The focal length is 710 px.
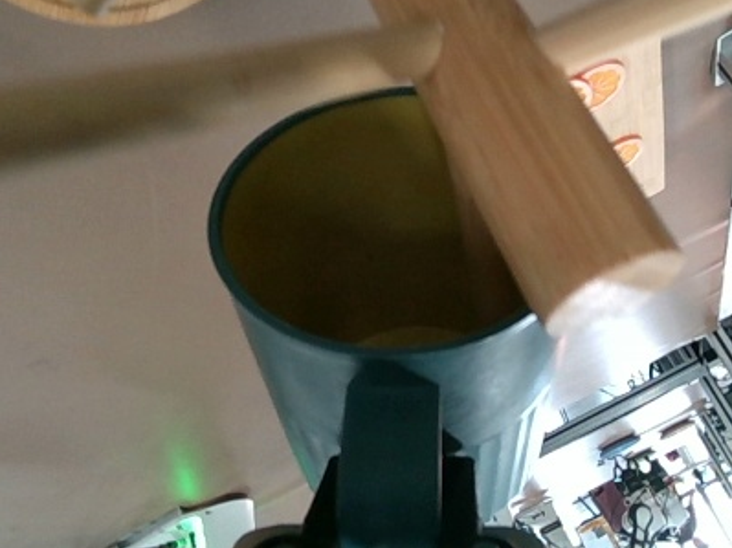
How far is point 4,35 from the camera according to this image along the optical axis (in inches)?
14.43

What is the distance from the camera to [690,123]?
0.70 metres

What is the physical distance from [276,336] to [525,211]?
5.5 centimetres

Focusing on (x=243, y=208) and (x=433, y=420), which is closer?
(x=433, y=420)

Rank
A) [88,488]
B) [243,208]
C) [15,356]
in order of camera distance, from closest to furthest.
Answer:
[243,208], [15,356], [88,488]

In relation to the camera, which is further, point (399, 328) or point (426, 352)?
point (399, 328)

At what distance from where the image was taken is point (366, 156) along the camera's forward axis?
0.18 m

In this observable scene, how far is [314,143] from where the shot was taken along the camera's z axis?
0.17 metres

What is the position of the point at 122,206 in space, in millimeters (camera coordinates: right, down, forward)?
(-167, -47, 510)

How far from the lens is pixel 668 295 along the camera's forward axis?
1.25m

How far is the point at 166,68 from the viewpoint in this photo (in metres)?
0.10

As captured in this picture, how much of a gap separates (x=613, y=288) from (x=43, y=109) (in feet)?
0.26

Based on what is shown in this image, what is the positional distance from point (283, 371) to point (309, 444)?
0.03 meters

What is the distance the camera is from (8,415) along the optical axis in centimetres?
70.9

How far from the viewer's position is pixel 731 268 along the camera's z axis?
49.32 inches

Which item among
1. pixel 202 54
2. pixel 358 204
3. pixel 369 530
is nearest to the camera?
pixel 369 530

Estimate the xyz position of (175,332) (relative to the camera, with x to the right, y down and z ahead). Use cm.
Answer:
(-17.7, 5.5, 69.1)

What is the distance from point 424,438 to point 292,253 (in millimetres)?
73

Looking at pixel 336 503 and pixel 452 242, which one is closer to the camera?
pixel 336 503

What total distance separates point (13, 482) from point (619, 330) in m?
1.00

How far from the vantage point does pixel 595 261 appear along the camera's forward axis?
0.327 ft

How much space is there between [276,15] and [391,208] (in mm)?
261

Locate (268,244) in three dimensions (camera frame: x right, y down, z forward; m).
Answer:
(-0.023, -0.007, 0.174)
